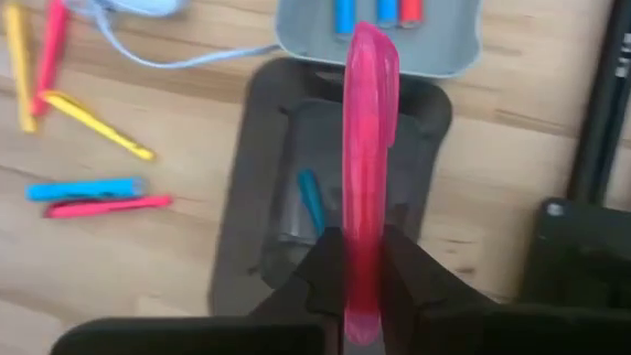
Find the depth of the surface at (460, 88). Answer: 0.300 metres
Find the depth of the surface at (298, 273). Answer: 0.073 metres
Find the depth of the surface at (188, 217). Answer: 0.343 metres
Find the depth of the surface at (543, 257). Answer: 0.264 metres
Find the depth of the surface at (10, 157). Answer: 0.380 metres
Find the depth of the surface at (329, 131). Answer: 0.318 metres
